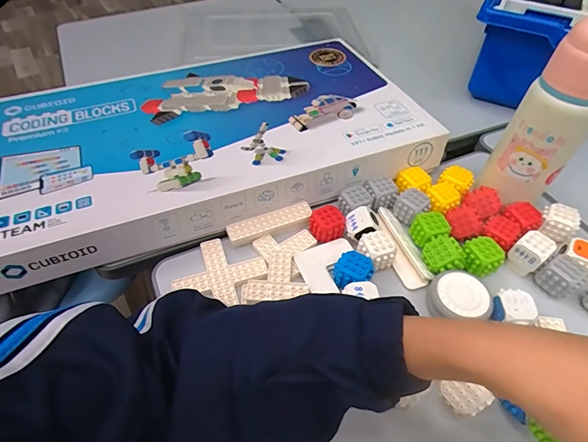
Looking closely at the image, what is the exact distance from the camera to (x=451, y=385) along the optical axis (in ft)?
1.016

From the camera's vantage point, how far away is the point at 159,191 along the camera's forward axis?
39.2 centimetres

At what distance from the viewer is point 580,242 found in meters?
0.409

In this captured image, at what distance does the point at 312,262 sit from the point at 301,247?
0.077ft

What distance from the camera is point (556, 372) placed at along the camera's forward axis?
0.165 m

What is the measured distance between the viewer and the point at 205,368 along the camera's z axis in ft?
0.782

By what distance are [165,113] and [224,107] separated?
0.078 meters

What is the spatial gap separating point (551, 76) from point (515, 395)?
33.1 cm

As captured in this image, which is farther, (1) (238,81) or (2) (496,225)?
(1) (238,81)

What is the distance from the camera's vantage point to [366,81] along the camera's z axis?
0.549m

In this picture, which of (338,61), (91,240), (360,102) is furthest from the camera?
(338,61)

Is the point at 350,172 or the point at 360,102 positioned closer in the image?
the point at 350,172

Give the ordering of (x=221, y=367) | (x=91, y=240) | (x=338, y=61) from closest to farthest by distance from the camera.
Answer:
(x=221, y=367), (x=91, y=240), (x=338, y=61)

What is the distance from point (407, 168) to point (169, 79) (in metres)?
0.361

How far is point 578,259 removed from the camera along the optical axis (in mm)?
402

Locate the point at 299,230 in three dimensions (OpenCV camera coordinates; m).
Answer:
(0.007, 0.011, 0.439)

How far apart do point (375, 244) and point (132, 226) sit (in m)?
0.254

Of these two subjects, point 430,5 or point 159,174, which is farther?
point 430,5

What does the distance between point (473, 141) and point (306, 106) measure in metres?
0.271

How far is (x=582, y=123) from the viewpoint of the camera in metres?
0.377

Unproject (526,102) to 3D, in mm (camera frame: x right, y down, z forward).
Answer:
(240, -122, 398)

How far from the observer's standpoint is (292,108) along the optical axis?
502 mm

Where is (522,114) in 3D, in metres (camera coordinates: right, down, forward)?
(0.238, -0.111, 0.401)
